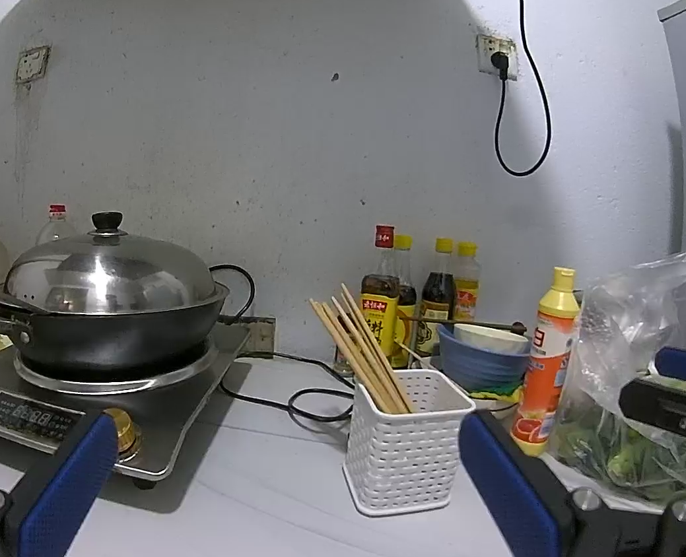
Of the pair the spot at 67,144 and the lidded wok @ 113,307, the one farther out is the spot at 67,144.
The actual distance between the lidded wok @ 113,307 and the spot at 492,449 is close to 0.389 meters.
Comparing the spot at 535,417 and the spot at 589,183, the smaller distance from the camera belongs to the spot at 535,417.
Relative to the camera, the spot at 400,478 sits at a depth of 0.337 meters.
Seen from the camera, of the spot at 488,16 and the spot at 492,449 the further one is the spot at 488,16.
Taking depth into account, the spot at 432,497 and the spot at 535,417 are 0.180 meters apart.
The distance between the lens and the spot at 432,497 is 0.352 meters.
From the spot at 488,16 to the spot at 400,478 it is 0.864 meters.
